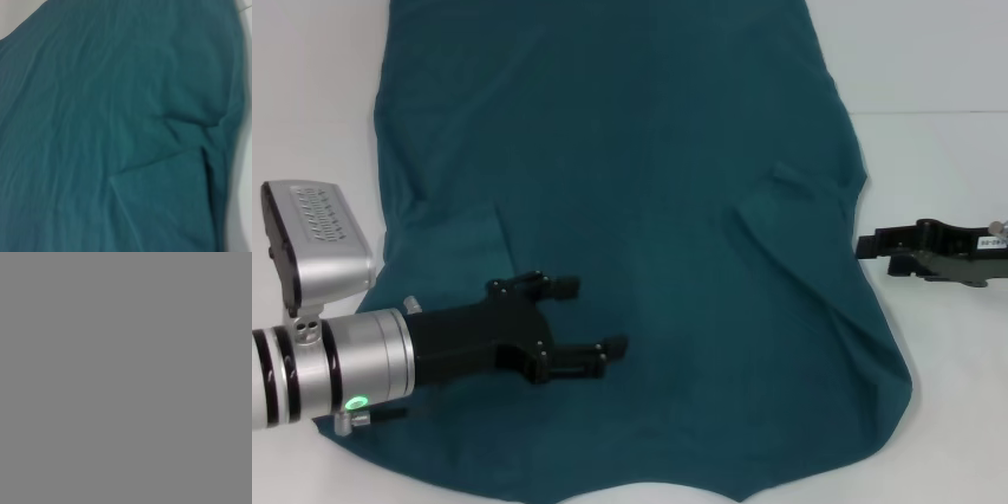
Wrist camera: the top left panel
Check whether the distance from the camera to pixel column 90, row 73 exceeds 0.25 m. yes
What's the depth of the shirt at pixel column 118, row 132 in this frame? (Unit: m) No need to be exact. Somewhere near 0.35 m.
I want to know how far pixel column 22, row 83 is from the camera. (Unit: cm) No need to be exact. It's roughly 56 cm from the lens.
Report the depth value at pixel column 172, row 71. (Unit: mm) Approximately 333 mm.
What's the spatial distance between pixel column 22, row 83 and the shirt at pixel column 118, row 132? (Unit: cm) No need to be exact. It comes to 29 cm.
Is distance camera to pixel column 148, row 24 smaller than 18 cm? no
